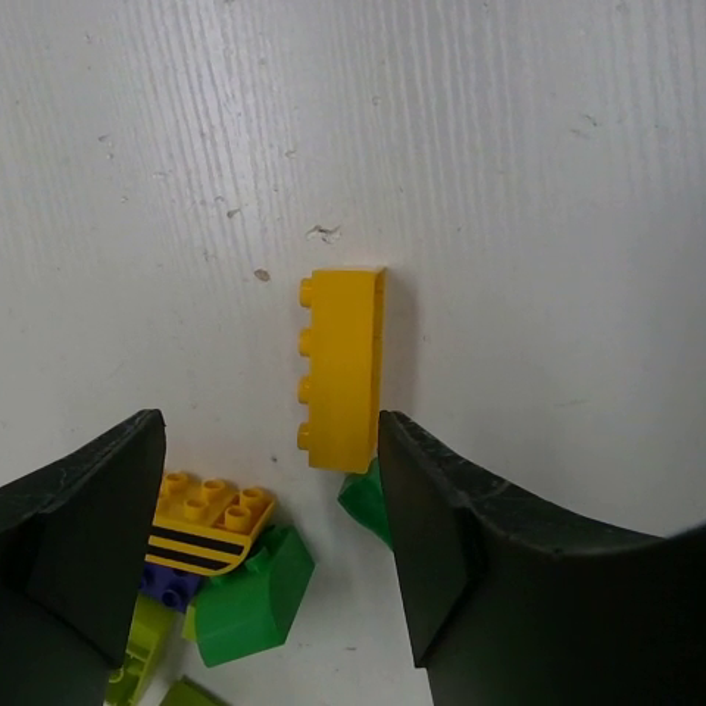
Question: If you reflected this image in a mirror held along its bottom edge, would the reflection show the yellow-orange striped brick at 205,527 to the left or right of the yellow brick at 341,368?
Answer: left

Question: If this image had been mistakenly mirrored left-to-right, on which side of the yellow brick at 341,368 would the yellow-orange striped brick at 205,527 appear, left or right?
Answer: right

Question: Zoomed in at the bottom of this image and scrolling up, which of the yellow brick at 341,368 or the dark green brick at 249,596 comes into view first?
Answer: the dark green brick

